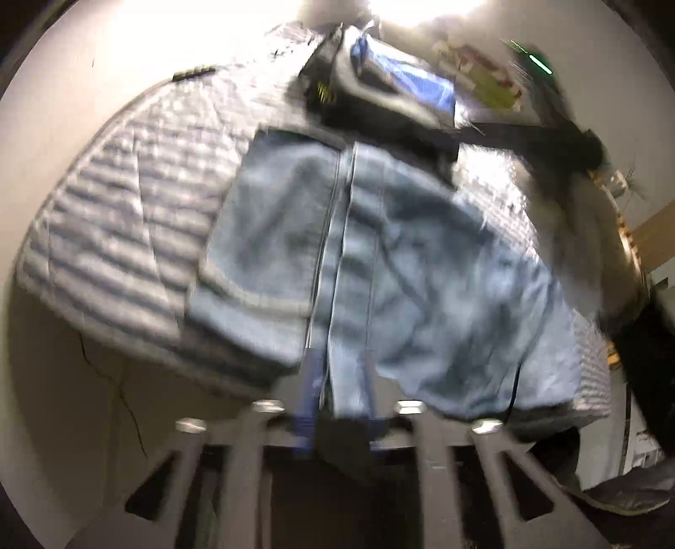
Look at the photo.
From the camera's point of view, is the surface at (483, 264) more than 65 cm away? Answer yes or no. no
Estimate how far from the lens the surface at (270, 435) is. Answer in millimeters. about 66 mm
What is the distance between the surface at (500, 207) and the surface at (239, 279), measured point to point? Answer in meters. about 0.407 m
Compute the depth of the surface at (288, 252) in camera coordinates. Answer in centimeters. about 17.6 cm
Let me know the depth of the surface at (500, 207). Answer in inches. about 14.1 in
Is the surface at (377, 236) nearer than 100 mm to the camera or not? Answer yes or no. no
